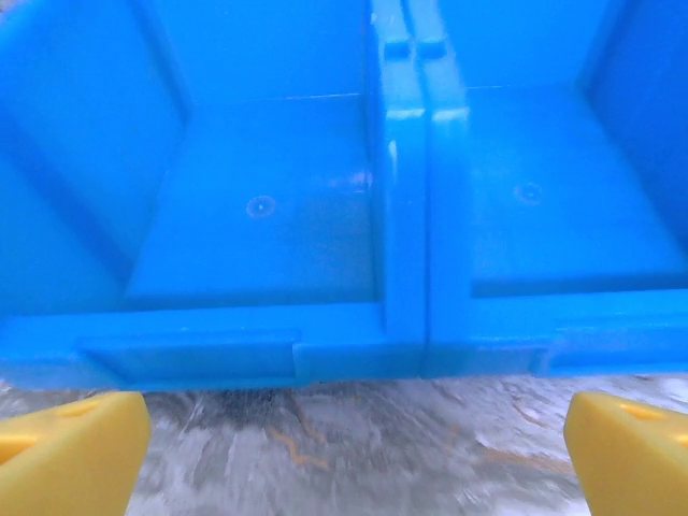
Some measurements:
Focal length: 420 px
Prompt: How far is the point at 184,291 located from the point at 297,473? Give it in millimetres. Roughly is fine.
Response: Roughly 103 mm in a straight line.

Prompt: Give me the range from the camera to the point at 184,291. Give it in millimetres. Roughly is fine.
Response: It's 210 mm away.

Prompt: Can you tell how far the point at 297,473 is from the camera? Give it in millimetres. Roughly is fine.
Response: Estimated at 159 mm.

